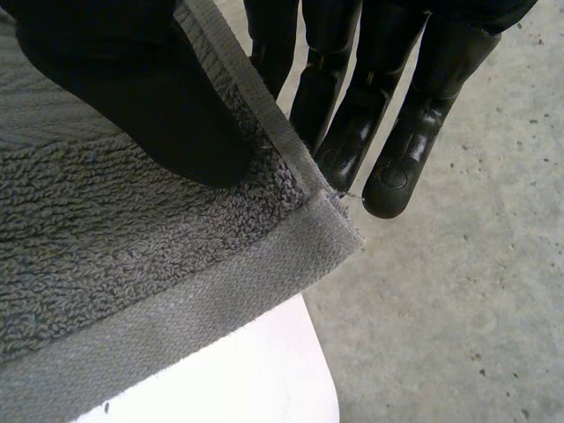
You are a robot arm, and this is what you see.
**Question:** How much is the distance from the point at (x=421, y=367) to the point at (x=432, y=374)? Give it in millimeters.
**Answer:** 17 millimeters

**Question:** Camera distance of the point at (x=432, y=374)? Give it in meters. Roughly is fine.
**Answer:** 0.50 meters

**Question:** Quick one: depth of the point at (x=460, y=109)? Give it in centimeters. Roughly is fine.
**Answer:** 46 centimeters

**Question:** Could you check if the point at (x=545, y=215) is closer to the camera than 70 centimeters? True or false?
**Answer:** true

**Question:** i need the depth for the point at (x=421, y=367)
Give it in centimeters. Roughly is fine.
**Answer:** 50 centimeters

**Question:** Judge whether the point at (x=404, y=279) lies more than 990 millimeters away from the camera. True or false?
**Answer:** false

